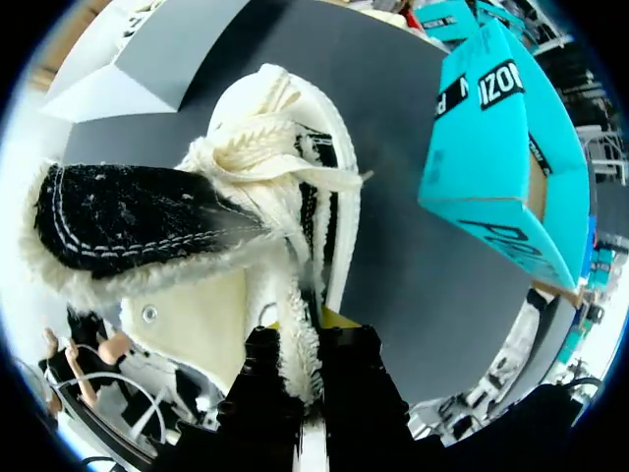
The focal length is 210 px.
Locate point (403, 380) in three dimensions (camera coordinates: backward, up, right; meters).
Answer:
(-0.275, -0.259, 0.156)

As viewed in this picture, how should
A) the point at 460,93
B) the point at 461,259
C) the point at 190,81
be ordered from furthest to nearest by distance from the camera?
the point at 461,259
the point at 190,81
the point at 460,93

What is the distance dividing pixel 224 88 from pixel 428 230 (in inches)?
12.72

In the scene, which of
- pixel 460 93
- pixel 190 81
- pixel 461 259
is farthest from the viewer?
pixel 461 259

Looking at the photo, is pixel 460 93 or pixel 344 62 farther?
pixel 344 62

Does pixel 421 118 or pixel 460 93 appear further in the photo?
pixel 421 118

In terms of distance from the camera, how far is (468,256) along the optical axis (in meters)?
0.25

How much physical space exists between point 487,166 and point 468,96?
0.11 meters

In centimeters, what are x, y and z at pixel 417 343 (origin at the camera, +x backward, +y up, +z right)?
(-26.5, -17.4, 16.0)

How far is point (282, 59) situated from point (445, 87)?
23.3cm

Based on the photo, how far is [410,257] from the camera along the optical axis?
9.66 inches

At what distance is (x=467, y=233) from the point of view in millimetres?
249

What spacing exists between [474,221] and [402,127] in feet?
0.48

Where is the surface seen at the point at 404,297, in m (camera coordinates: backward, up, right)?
(-0.252, -0.086, 0.119)

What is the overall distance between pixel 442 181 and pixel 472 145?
5.5 cm

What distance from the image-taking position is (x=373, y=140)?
0.739 ft

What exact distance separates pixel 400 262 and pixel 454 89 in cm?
24.5

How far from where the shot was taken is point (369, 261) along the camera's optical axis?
0.793 ft

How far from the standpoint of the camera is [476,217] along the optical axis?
0.17 metres

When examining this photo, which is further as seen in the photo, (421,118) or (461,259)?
(461,259)

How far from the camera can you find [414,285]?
0.25 m

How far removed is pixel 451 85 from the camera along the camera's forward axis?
18.5 centimetres

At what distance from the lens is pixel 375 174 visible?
230 mm
